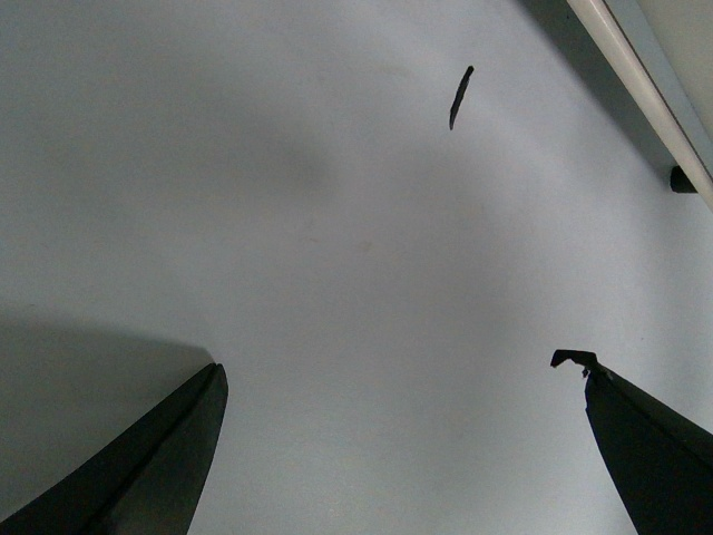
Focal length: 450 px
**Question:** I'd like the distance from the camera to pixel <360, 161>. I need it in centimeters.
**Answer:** 12.1 centimeters

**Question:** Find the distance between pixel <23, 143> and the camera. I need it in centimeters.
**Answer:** 7.8 centimeters

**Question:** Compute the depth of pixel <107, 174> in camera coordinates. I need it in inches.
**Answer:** 3.4 inches

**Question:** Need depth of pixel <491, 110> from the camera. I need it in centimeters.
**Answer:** 15.2 centimeters

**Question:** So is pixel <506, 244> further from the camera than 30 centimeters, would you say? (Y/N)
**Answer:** N

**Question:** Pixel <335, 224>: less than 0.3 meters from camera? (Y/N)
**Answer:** Y

